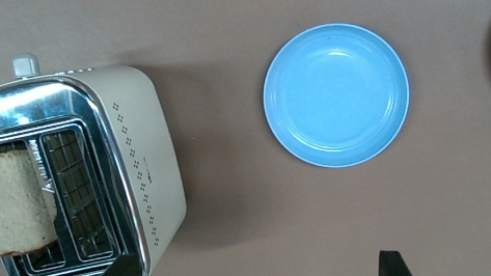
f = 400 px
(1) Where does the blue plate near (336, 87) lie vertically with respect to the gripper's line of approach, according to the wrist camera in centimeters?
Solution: up 5.6
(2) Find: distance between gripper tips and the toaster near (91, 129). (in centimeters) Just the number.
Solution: 29.8
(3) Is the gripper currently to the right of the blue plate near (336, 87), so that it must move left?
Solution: No
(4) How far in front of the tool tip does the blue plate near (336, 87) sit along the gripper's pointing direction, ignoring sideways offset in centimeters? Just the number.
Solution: 40.5
